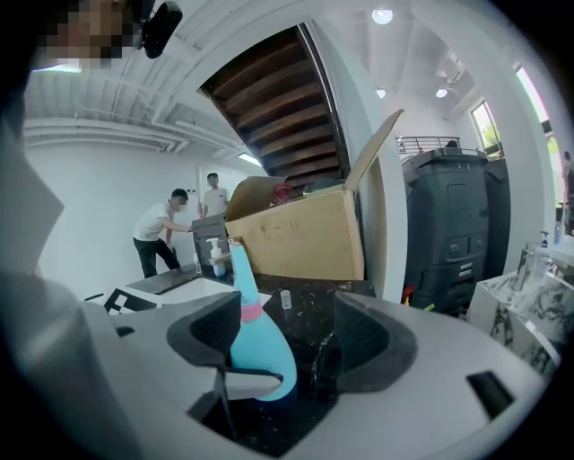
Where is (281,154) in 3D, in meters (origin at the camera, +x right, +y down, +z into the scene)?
(-0.076, -1.165, 1.997)

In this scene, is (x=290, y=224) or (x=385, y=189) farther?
(x=385, y=189)

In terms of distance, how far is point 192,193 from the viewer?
220.4 cm

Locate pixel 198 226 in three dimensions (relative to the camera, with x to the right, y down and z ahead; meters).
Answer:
(-0.764, -0.013, 1.068)

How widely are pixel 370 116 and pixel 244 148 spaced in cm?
266.4

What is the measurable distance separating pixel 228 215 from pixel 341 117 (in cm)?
199.8

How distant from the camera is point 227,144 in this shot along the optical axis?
219.6 centimetres

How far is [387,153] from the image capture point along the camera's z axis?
439 millimetres

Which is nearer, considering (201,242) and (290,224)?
(290,224)

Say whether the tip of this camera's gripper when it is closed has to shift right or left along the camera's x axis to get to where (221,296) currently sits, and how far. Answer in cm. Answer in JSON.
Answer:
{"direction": "left", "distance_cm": 3.2}

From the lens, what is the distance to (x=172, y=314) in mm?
44

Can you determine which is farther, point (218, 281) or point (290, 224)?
point (218, 281)

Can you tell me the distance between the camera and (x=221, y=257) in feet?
1.496

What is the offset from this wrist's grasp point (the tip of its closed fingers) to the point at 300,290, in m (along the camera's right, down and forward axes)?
(0.050, 0.137, 0.284)

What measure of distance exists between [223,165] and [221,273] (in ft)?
9.926

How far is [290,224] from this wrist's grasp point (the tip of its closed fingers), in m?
0.320

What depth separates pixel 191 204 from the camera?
2.186m

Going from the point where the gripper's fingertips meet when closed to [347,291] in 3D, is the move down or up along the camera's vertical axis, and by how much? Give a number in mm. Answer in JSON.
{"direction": "down", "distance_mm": 125}

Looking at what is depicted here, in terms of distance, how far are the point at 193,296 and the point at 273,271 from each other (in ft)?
1.067

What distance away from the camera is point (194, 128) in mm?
1468

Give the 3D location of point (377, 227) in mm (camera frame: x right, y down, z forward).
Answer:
(501, -3, 662)

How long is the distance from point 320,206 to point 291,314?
28.7cm

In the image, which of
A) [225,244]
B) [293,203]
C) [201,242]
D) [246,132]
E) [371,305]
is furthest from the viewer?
[246,132]

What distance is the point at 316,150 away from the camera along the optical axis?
1780mm

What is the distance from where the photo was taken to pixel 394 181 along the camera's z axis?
45.2cm

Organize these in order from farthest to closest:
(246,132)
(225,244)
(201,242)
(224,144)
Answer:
(224,144)
(246,132)
(201,242)
(225,244)

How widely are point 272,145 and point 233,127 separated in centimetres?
60.6
